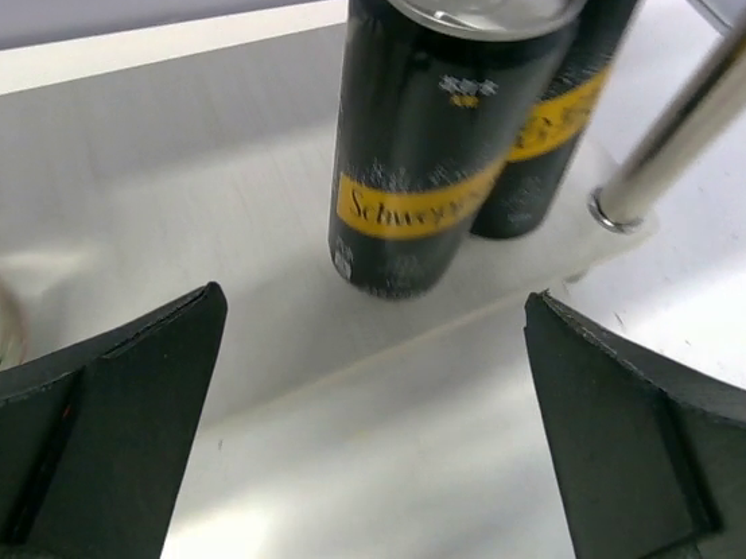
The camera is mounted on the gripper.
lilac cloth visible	No
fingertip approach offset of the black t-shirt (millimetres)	Black t-shirt not visible
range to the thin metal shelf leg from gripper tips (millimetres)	156
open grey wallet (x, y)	Not found
